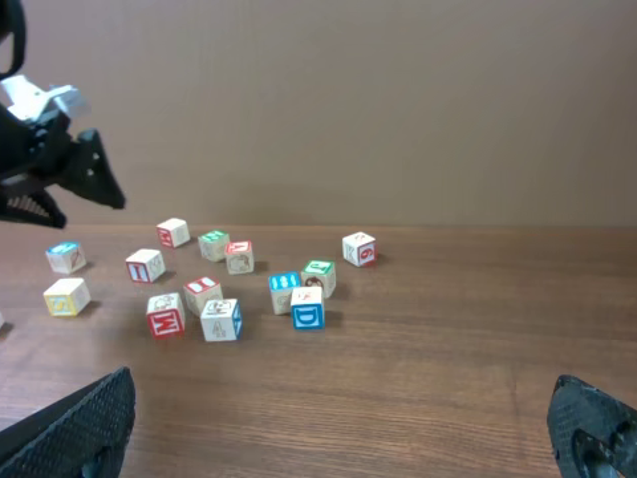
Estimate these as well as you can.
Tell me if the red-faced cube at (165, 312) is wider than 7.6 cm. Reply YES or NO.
NO
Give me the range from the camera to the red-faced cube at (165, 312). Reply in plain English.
Seen from the camera, the red-faced cube at (165, 312) lies at a depth of 41.1 cm.
